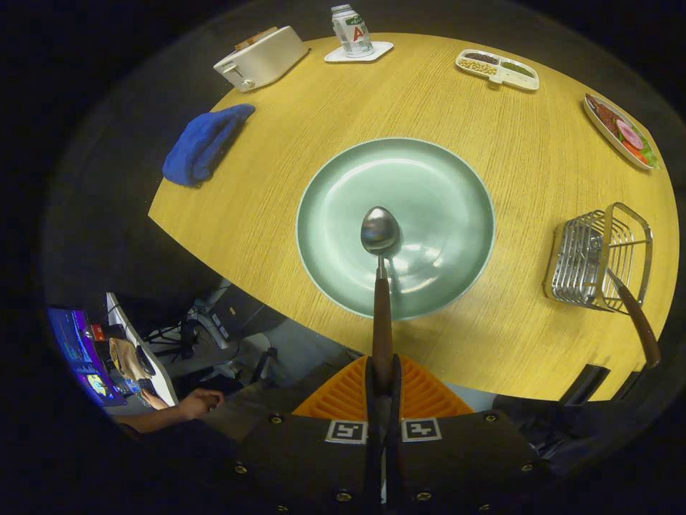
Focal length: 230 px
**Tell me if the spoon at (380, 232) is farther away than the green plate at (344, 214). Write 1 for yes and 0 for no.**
0

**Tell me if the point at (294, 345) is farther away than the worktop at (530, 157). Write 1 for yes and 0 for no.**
1

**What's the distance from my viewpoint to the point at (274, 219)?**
30.9 cm

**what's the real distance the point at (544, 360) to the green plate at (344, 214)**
31.0 cm

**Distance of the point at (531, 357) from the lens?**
17.5 cm

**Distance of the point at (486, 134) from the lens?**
22.4 cm

